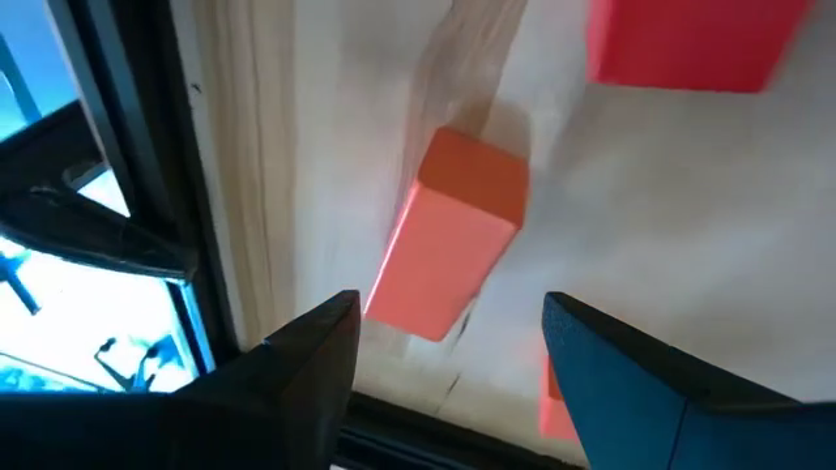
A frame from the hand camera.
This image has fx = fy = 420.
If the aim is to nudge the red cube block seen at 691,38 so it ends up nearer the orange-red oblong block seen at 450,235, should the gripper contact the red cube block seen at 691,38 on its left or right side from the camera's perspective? right
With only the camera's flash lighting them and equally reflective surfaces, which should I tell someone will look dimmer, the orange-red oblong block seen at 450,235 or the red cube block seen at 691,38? the orange-red oblong block
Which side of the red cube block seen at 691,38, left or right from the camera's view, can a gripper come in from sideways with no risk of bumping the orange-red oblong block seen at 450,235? right
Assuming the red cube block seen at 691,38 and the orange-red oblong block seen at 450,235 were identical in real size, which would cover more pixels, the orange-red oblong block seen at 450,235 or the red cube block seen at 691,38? the red cube block
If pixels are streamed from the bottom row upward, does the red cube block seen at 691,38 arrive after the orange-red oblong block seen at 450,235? yes
